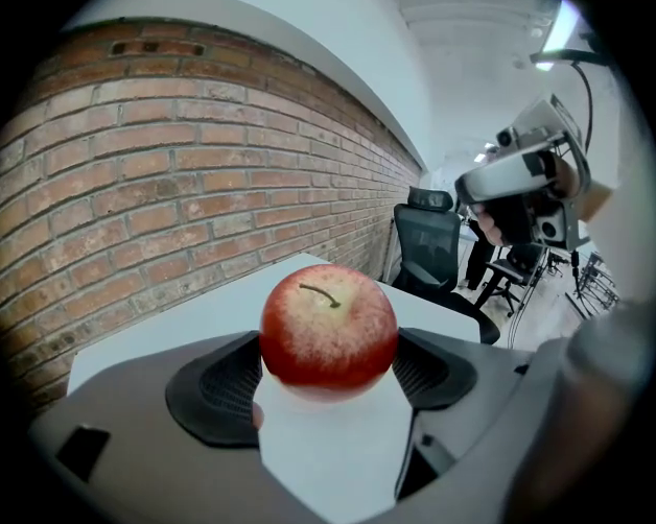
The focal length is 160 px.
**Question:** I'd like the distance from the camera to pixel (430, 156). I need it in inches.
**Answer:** 80.5 in

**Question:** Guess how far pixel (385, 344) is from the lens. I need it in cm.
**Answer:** 6.1 cm

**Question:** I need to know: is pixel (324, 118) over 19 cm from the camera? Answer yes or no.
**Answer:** yes

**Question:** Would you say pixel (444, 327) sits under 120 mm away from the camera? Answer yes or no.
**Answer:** no

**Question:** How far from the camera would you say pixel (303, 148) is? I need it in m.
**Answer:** 0.454 m

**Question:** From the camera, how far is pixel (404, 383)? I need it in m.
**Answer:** 0.065 m

